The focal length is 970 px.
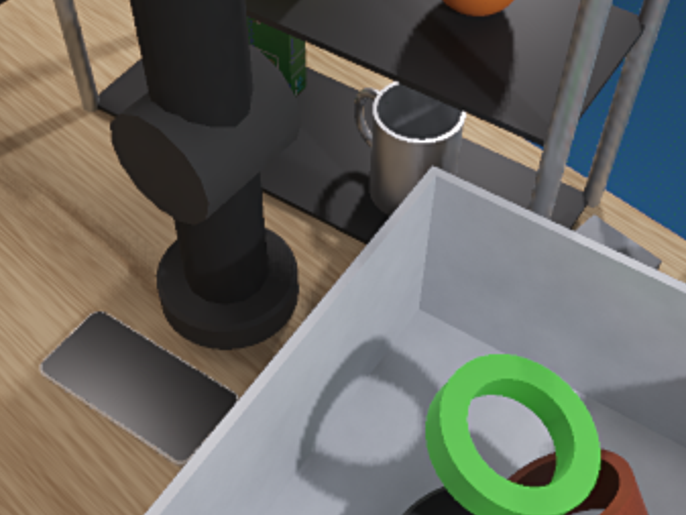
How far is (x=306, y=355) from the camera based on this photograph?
642 mm

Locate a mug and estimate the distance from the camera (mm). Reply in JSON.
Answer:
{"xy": [399, 153], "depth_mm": 840}

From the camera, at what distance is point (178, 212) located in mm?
699

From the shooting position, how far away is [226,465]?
1.982 ft

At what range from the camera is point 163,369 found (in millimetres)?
797

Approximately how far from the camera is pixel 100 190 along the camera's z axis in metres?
0.932

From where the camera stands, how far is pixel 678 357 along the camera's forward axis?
69.5cm

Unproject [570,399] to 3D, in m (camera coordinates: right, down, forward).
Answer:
(0.152, 0.095, 0.638)

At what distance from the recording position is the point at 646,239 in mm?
902

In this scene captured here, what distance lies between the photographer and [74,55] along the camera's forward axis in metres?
0.942
